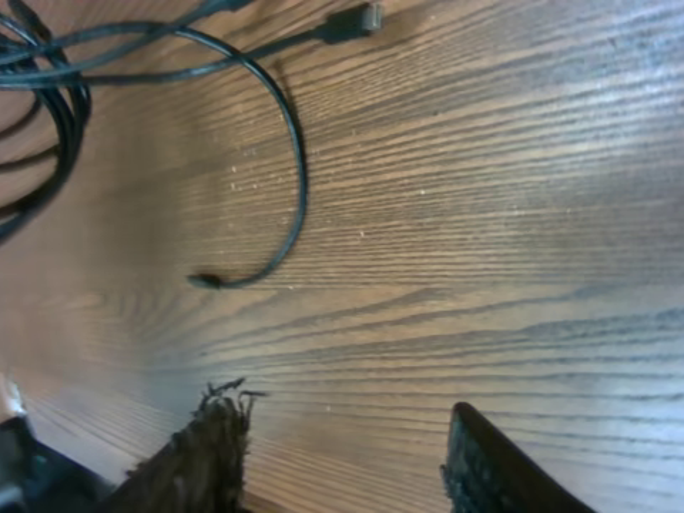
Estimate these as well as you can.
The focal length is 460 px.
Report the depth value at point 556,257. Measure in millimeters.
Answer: 184
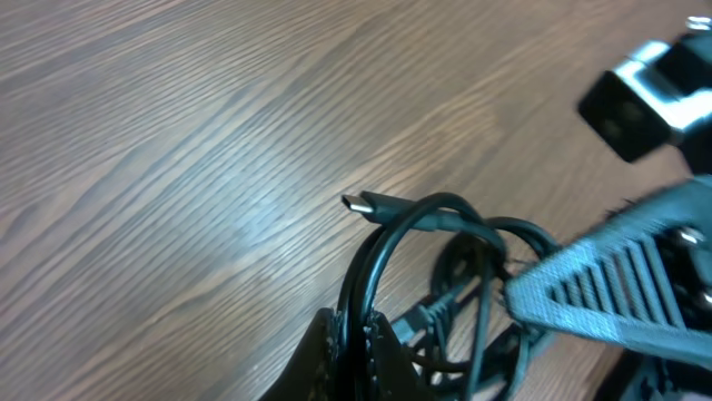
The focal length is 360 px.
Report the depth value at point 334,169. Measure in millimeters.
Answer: 348
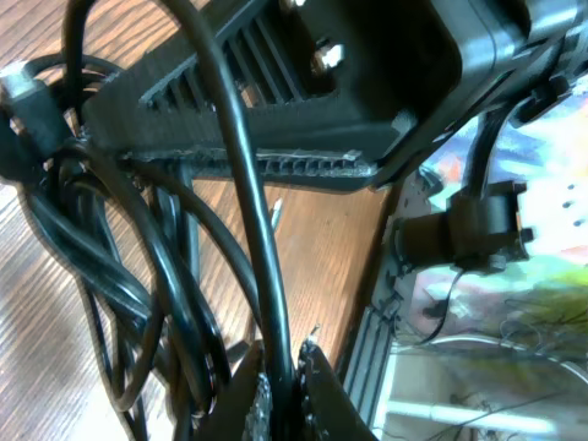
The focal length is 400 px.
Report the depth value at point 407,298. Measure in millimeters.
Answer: 484
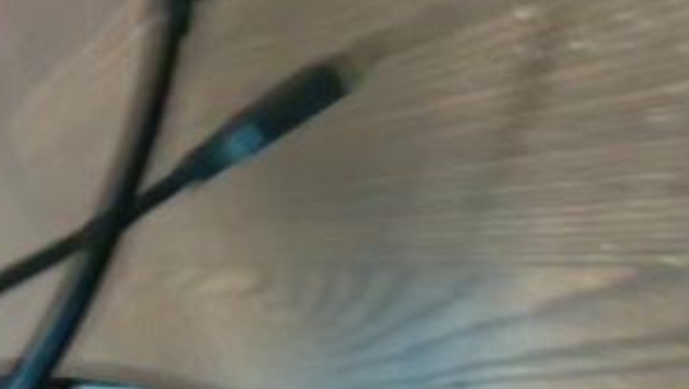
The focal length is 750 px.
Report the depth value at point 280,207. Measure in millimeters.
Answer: 380
